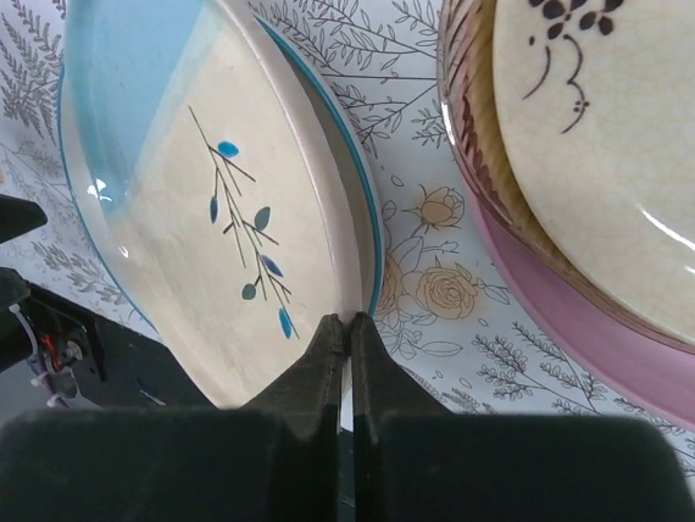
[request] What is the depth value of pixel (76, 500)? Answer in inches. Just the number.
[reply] 1.2
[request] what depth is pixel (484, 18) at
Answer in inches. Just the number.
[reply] 4.6
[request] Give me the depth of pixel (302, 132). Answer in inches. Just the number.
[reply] 5.2
